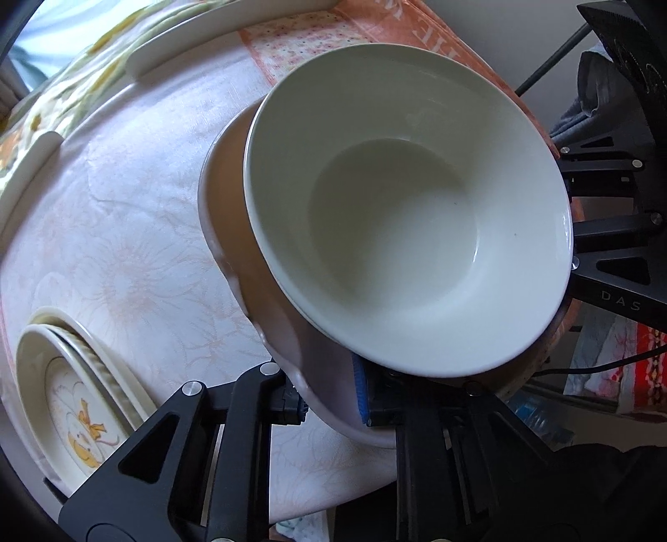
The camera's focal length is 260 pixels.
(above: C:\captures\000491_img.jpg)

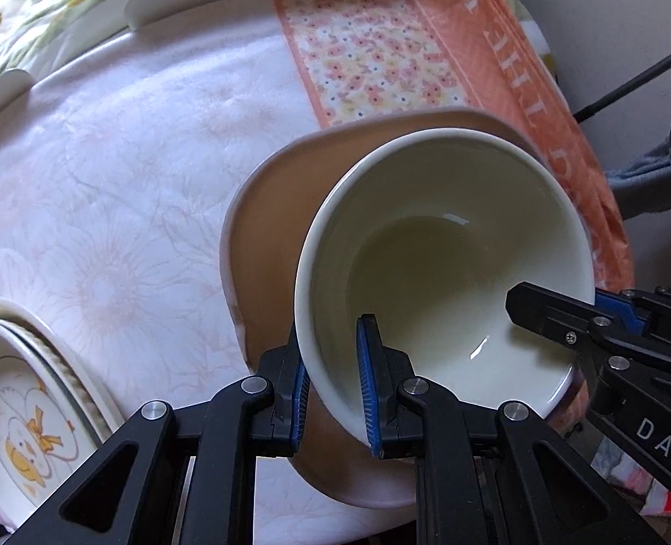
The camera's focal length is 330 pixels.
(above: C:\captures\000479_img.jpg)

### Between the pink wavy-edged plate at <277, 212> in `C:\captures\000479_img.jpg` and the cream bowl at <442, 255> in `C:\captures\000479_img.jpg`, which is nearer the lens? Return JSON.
{"value": "pink wavy-edged plate"}

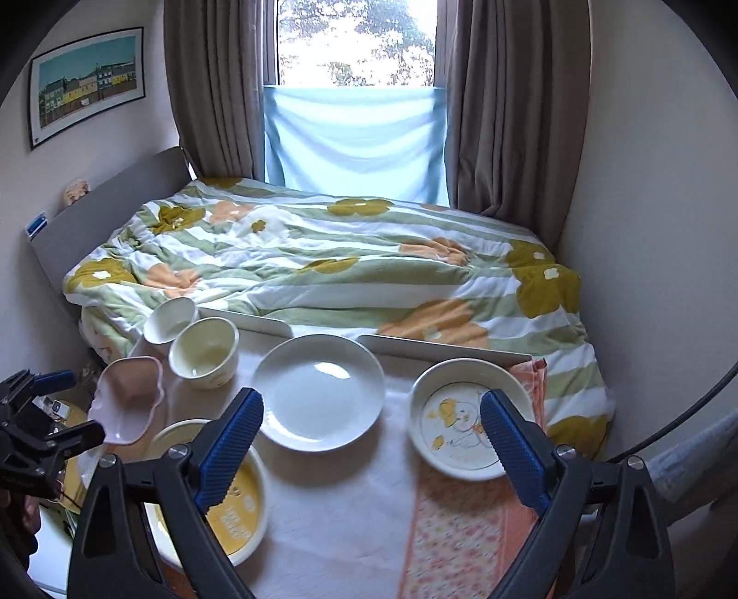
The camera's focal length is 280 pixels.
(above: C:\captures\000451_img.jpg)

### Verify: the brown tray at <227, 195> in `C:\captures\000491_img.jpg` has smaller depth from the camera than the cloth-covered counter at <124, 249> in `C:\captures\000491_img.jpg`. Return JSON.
{"value": true}

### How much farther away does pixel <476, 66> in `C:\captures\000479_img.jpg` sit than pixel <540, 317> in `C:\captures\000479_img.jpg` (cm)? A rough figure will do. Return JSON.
{"value_cm": 8}

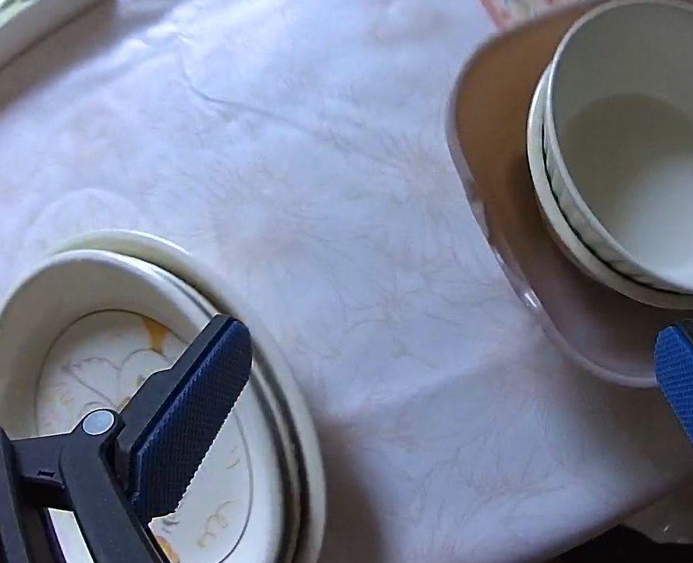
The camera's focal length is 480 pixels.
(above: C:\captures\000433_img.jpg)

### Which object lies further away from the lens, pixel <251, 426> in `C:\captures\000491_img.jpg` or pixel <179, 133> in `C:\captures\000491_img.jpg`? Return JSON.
{"value": "pixel <179, 133> in `C:\\captures\\000491_img.jpg`"}

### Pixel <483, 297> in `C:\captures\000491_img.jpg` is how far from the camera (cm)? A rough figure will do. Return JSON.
{"value_cm": 9}

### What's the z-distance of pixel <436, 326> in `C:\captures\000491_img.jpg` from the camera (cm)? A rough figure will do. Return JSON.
{"value_cm": 9}

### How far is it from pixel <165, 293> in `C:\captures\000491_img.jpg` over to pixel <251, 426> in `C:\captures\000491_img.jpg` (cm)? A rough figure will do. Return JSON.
{"value_cm": 11}

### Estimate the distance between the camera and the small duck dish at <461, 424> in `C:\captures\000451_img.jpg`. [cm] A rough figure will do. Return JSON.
{"value_cm": 34}

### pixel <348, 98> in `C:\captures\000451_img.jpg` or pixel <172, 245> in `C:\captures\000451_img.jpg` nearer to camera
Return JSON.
{"value": "pixel <172, 245> in `C:\\captures\\000451_img.jpg`"}

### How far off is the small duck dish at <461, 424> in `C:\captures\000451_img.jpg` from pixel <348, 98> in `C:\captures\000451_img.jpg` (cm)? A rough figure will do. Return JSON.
{"value_cm": 151}

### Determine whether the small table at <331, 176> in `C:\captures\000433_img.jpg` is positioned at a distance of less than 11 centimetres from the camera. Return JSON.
{"value": false}

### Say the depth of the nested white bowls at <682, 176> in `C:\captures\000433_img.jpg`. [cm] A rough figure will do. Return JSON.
{"value_cm": 16}

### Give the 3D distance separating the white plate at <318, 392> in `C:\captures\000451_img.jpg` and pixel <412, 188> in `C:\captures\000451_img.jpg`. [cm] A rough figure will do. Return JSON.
{"value_cm": 135}

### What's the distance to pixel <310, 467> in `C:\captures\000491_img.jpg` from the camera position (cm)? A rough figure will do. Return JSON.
{"value_cm": 12}

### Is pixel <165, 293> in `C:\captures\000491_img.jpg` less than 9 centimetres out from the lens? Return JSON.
{"value": false}

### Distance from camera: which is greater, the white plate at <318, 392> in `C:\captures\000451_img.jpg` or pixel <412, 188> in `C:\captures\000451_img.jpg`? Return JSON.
{"value": "pixel <412, 188> in `C:\\captures\\000451_img.jpg`"}

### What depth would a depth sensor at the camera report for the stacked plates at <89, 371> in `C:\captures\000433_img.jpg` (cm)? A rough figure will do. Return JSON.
{"value_cm": 22}

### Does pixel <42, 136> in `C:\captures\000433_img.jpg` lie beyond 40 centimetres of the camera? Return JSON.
{"value": false}

